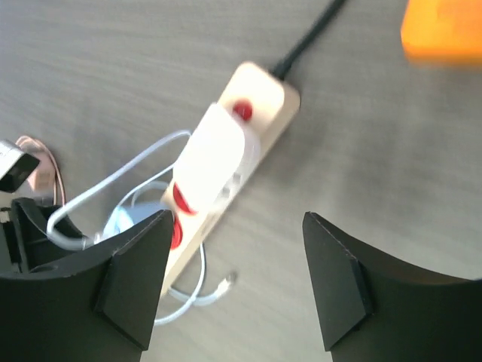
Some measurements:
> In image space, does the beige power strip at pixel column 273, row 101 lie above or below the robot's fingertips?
above
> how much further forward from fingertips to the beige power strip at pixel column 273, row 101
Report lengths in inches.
3 in
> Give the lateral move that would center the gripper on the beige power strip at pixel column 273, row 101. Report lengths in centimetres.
right by 2 cm
